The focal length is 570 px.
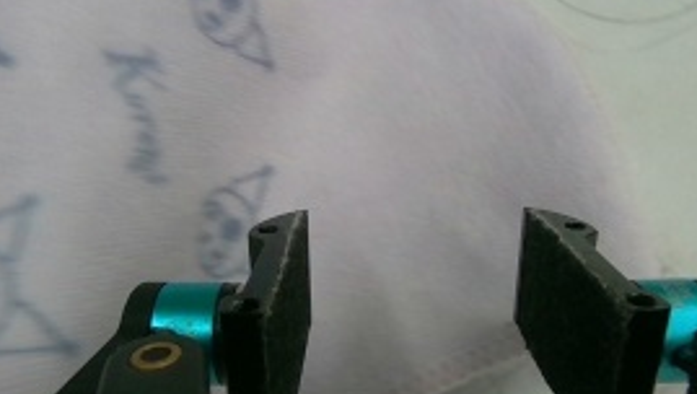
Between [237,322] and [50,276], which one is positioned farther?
[50,276]

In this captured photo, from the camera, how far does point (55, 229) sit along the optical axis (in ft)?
0.40

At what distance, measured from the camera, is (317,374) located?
11.4 cm

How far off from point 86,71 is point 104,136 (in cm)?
2.1

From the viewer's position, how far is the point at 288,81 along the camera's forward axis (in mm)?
149

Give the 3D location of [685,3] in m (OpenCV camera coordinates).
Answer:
(0.094, -0.054, 0.159)

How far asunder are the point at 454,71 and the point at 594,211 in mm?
52

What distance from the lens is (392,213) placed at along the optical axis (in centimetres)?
13.3

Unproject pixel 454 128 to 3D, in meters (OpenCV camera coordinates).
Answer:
(0.027, -0.017, 0.145)

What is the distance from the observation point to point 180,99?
13.9 cm

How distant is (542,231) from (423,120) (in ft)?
0.20

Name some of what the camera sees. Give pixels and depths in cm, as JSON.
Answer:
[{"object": "cloth", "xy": [68, 120], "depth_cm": 13.6}]

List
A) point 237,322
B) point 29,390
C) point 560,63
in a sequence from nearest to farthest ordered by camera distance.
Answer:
point 237,322
point 29,390
point 560,63

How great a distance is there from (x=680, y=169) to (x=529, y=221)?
0.06m

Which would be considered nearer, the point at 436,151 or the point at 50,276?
the point at 50,276

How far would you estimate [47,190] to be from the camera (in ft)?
0.41

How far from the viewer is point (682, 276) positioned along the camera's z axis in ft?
0.40

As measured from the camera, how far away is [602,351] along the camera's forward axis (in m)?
0.07
